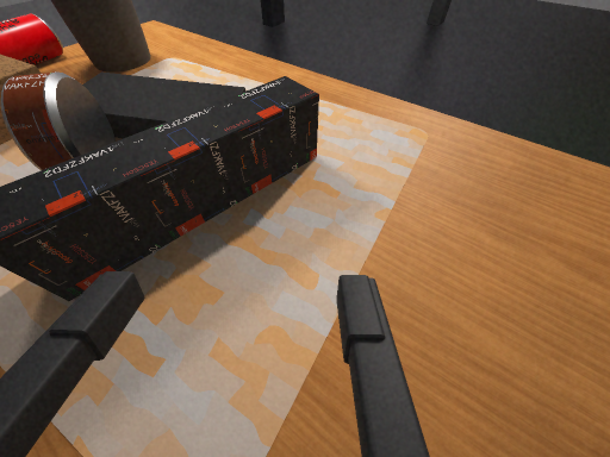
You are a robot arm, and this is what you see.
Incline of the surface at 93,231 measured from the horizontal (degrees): 90 deg
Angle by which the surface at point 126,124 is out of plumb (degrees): 0 deg
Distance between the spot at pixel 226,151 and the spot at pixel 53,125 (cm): 12.5 cm
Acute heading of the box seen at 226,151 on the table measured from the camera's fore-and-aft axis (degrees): 48 deg
